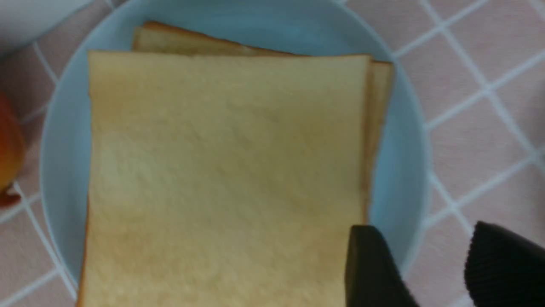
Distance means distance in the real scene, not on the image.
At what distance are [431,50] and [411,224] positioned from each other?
0.337 ft

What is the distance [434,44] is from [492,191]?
0.297ft

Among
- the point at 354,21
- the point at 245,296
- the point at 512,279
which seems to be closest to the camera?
the point at 512,279

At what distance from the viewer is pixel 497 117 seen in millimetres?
219

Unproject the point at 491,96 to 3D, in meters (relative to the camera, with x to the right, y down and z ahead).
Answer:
(0.123, -0.035, 0.221)

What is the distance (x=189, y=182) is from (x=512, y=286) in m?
0.128

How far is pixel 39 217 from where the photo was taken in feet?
0.721

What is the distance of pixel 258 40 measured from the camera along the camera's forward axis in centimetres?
22.2

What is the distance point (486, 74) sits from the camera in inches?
8.81

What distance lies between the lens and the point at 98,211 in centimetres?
17.4

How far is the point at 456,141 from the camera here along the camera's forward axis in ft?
0.714

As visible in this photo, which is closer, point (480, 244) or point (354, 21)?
point (480, 244)

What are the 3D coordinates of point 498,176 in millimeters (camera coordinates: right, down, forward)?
(122, 10, 212)

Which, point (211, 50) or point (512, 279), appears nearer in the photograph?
point (512, 279)

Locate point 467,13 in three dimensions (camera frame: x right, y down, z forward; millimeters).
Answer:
(115, -86, 231)

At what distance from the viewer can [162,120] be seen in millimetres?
179

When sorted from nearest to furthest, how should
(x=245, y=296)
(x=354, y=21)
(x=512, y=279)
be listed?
(x=512, y=279)
(x=245, y=296)
(x=354, y=21)

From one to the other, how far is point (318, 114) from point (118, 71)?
0.096 metres

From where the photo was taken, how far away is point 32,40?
0.232 metres

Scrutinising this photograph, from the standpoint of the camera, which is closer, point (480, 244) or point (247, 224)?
point (480, 244)

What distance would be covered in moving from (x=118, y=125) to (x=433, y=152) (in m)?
0.166

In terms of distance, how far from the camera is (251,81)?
0.180 meters

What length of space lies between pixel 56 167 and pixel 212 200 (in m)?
0.094
